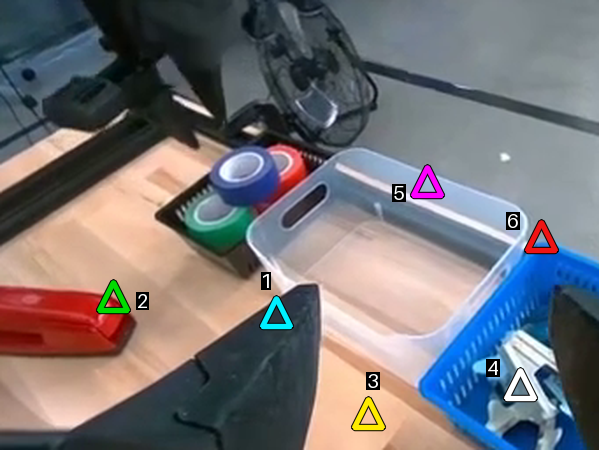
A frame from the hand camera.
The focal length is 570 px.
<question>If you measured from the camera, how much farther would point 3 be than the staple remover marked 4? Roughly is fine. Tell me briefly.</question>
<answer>It's 7 centimetres deeper.</answer>
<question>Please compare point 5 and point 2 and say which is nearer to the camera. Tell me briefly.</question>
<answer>Point 5, it seems.</answer>
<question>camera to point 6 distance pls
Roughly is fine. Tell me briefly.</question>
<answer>Maybe 159 centimetres.</answer>
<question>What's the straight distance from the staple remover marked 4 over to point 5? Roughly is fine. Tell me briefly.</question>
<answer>Around 19 centimetres, point to point.</answer>
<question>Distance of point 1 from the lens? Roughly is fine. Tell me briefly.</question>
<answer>About 9 centimetres from the camera.</answer>
